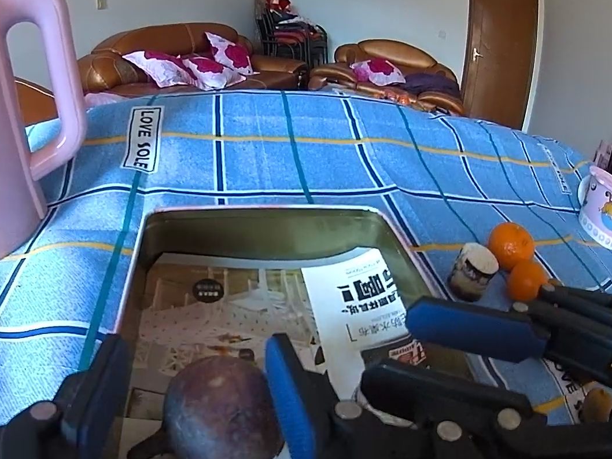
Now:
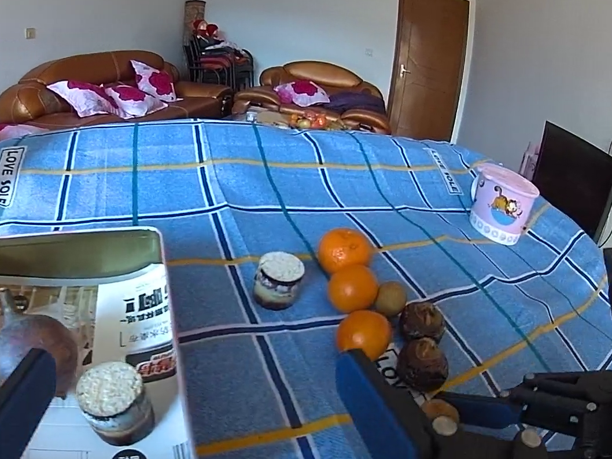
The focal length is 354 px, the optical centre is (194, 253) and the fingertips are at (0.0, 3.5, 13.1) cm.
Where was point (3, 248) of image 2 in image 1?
[187, 221]
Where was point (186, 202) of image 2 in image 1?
[354, 180]
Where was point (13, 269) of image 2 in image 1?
[194, 246]
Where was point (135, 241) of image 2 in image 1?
[342, 221]
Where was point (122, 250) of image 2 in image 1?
[323, 229]
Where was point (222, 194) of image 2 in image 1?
[387, 175]
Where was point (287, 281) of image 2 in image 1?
[488, 273]
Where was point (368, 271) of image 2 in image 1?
[535, 266]
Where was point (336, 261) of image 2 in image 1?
[510, 255]
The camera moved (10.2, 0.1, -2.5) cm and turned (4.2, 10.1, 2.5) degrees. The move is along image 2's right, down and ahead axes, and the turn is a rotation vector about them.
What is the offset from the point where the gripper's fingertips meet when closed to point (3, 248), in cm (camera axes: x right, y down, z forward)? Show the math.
Match in image 1: (187, 221)
Lens distortion: too large to triangulate
Depth by eye ≈ 23.8 cm
Right of the camera ≈ -14.3 cm
Down from the camera ≈ -0.3 cm
Offset = (right, down, depth) − fingertips = (-14.3, -0.3, 23.8) − (0.0, 3.5, 13.1) = (-14.3, -3.8, 10.7) cm
Would closing now pinch that exact spot? no
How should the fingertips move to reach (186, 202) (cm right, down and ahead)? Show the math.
Match in image 1: (354, 180)
Lens distortion: too large to triangulate
Depth by eye ≈ 36.2 cm
Right of the camera = (x − centre x) × depth / focal length = (186 − 194) × 36.2 / 354 = -0.8 cm
Down from the camera = (y − centre y) × depth / focal length = (202 − 253) × 36.2 / 354 = -5.2 cm
Offset = (right, down, depth) − fingertips = (-0.8, -5.2, 36.2) − (0.0, 3.5, 13.1) = (-0.8, -8.7, 23.1) cm
Would closing now pinch that exact spot? no
